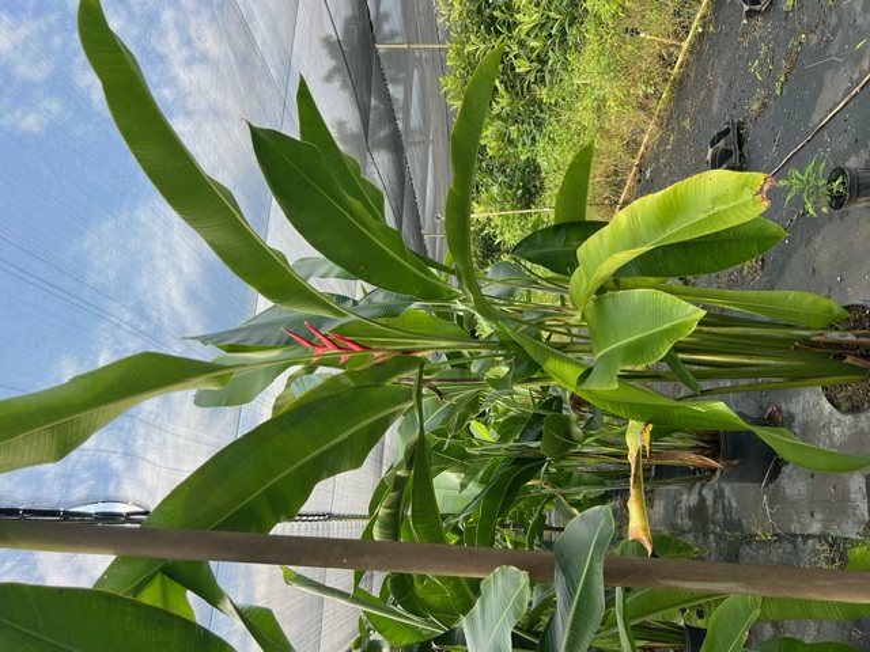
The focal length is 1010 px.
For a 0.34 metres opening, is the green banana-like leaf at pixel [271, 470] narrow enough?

yes

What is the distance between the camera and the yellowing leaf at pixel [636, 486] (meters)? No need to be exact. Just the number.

2.4

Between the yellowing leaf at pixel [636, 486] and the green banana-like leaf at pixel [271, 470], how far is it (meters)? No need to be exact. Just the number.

0.8

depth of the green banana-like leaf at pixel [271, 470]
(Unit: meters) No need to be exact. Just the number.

2.3

